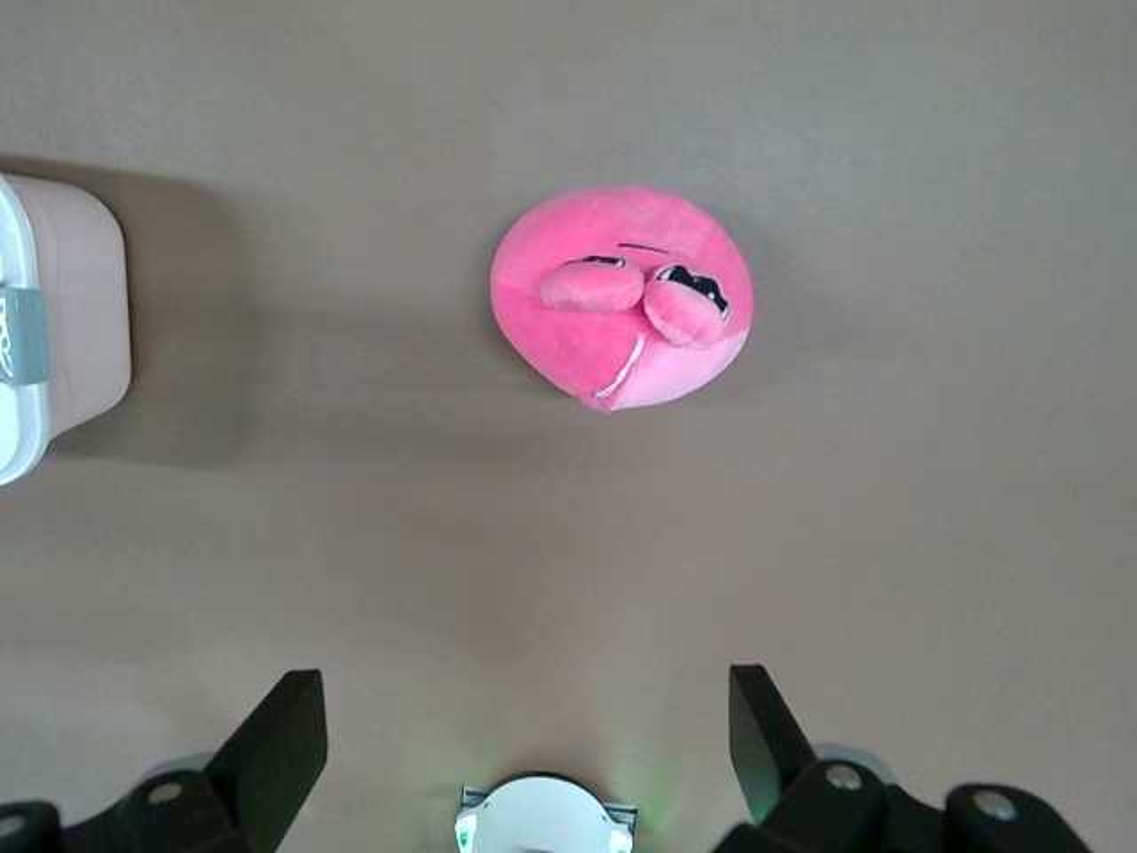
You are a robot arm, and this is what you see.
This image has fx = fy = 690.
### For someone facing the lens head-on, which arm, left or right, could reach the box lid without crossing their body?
right

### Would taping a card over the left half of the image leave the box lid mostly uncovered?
no

